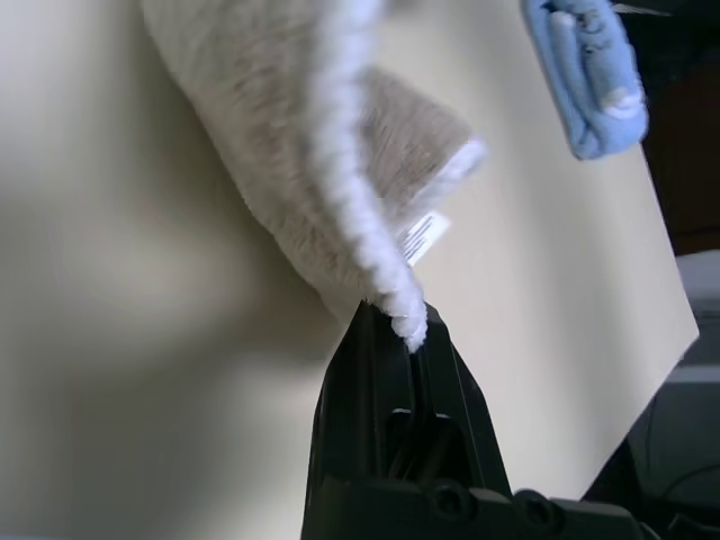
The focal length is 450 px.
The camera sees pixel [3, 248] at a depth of 4.7 inches.
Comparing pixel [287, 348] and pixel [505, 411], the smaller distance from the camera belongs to pixel [287, 348].
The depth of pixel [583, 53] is 14.6 inches.
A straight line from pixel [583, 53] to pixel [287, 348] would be 14.3 inches long.
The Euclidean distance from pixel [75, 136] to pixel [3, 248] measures 1.6 inches.
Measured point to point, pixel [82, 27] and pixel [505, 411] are 10.1 inches apart.
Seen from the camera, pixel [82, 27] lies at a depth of 5.7 inches.
